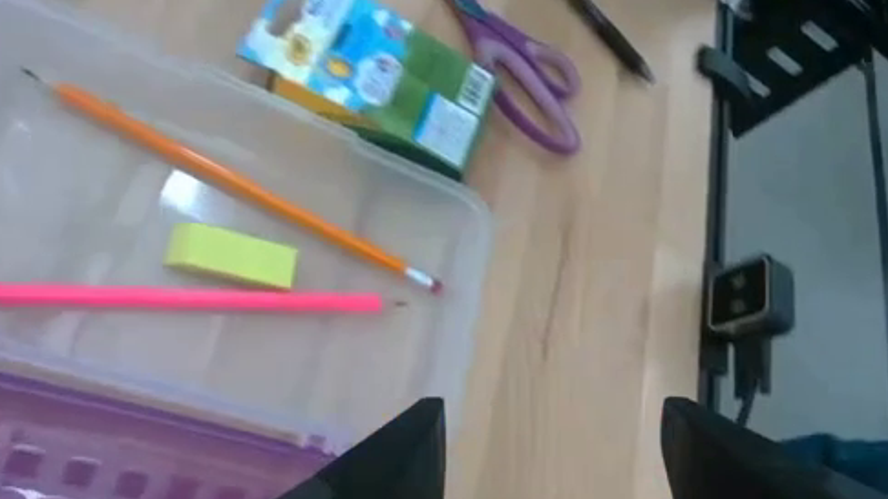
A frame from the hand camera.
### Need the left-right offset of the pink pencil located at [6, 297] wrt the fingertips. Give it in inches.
Approximately 7.4 inches left.

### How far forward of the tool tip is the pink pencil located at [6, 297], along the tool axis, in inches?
4.1 inches ahead.

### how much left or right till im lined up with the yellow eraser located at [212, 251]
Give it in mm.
My estimate is 131 millimeters left.

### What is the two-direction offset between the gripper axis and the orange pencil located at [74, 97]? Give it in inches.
It's 7.3 inches left and 2.4 inches up.

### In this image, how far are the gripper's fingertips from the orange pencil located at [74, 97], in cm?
Close to 25.1 centimeters.

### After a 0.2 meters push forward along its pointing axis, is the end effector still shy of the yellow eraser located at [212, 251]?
no

